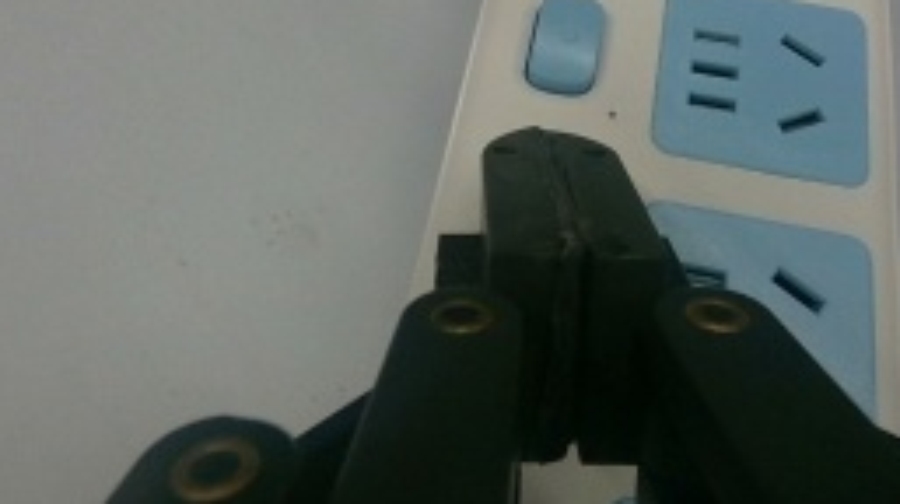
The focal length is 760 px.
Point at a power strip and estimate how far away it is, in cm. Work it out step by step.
Location: (681, 40)
Endpoints: (469, 57), (890, 162)
Size in the image = √((890 − 469)² + (162 − 57)²) = 434 px
True size ≈ 6.8 cm
Depth = focal length × true size / size in the image = 760 × 6.8 / 434 = 11.9 cm
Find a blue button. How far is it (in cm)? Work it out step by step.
Location: (572, 15)
Endpoints: (535, 38), (600, 51)
Size in the image = √((600 − 535)² + (51 − 38)²) = 66 px
True size ≈ 1.1 cm
Depth = focal length × true size / size in the image = 760 × 1.1 / 66 = 12.7 cm
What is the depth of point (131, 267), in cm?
14.0
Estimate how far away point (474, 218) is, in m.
0.10
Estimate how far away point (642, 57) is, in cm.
12.5
